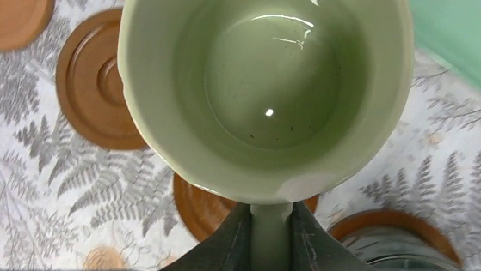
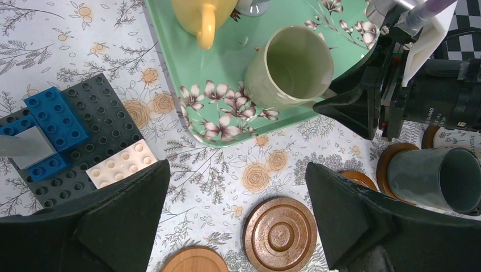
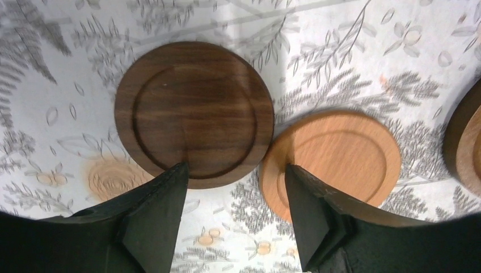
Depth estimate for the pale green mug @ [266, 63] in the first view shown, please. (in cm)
About 13.5 centimeters from the camera.
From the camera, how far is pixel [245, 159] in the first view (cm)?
Roughly 12.6 centimeters.
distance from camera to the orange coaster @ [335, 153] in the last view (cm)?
Close to 14.9 centimeters.
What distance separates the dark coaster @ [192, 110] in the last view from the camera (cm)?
It's about 13.6 centimeters away.
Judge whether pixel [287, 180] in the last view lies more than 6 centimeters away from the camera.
Yes
